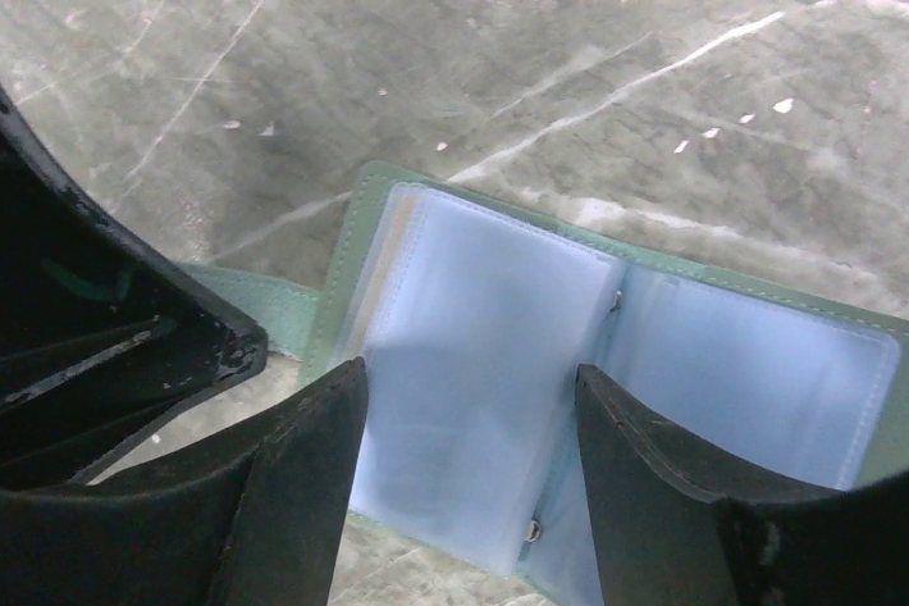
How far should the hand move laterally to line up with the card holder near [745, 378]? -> Right 6.5 cm
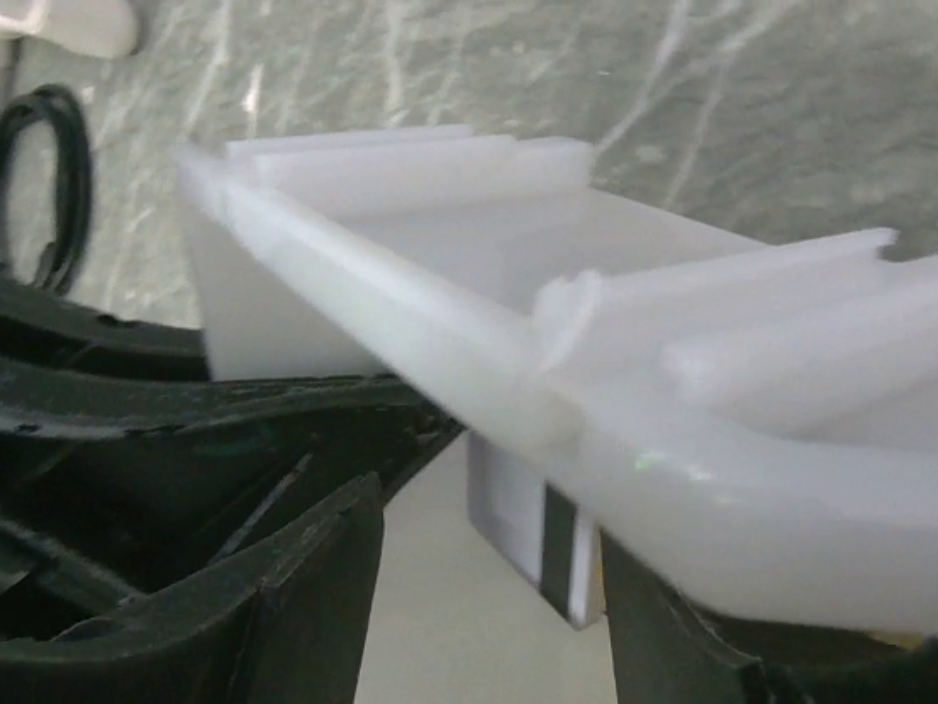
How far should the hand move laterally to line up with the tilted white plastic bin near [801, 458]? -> Right 3.2 cm
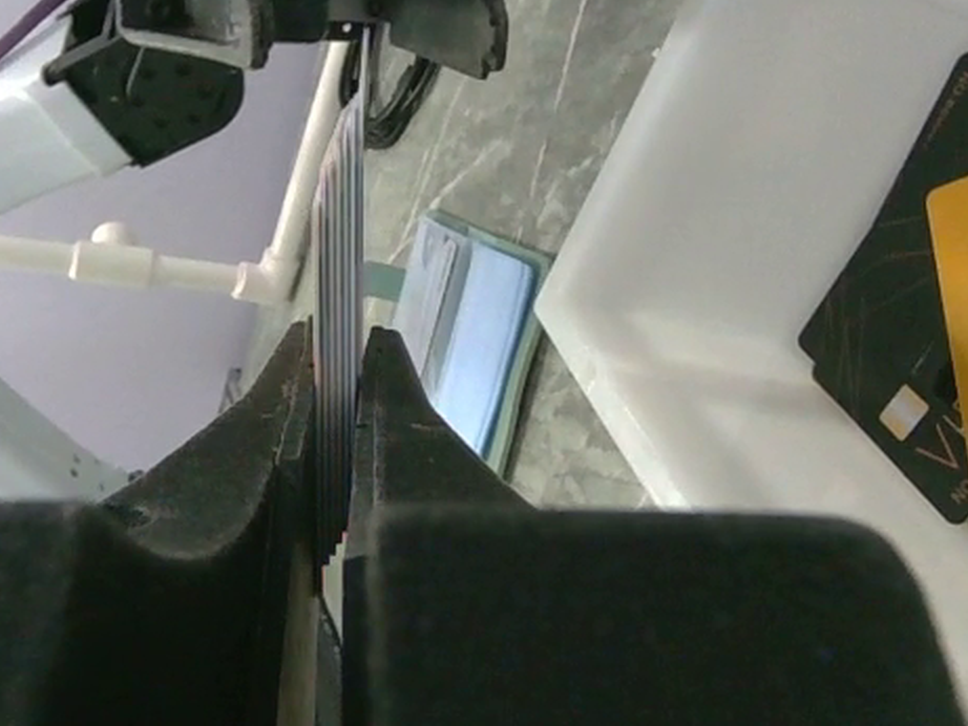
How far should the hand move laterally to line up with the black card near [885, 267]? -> Right 13.1 cm
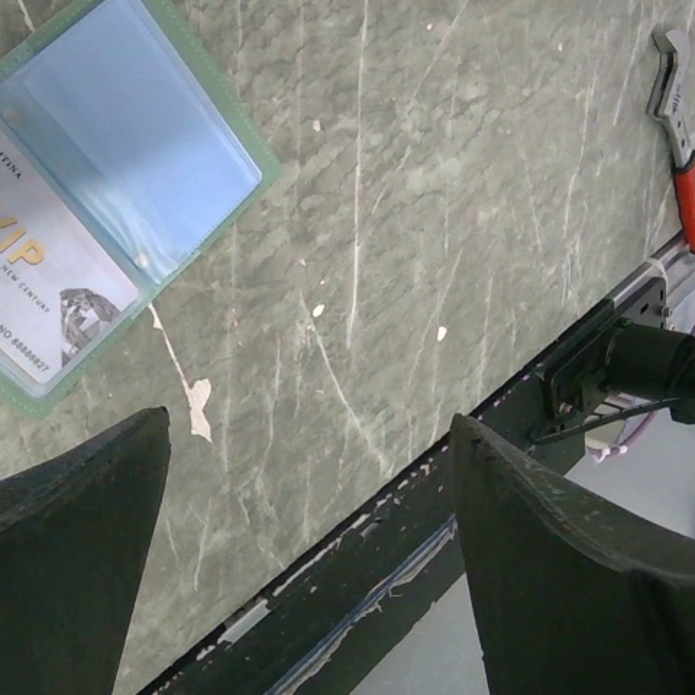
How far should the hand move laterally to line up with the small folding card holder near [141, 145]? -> Left 7.2 cm
